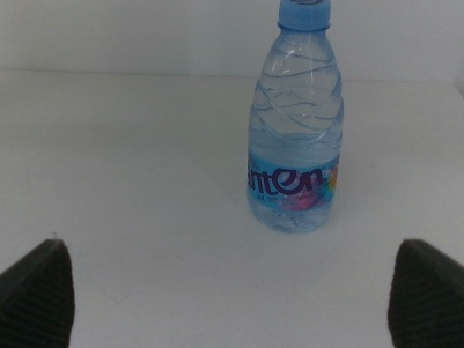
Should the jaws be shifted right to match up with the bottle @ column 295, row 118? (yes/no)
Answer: yes
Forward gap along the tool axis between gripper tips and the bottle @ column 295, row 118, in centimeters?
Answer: Estimated 22.4 cm.
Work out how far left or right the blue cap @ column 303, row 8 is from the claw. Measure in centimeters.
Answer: Estimate: 5.2 cm to the right.
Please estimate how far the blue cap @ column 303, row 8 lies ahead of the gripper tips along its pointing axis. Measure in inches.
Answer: Something like 8.7 in.
